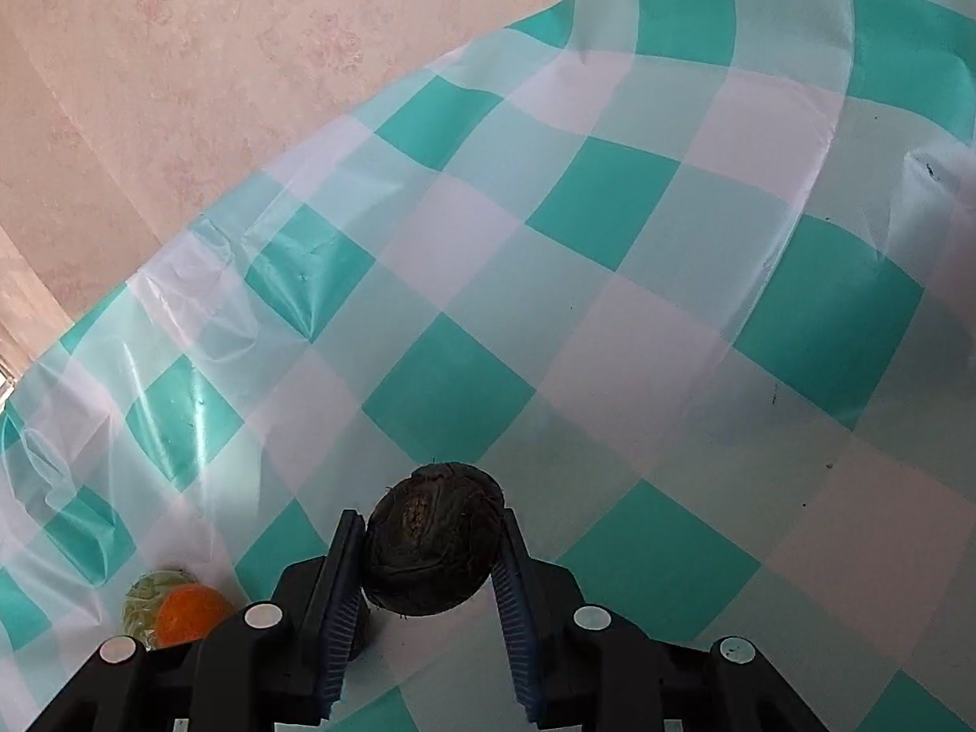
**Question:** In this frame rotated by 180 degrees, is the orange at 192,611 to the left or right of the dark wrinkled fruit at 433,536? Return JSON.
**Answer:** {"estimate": "right"}

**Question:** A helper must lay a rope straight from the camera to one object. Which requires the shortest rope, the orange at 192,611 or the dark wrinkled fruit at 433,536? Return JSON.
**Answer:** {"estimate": "the dark wrinkled fruit"}

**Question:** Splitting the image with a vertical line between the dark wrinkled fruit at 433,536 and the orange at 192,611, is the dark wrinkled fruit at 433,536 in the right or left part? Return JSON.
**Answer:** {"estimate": "right"}

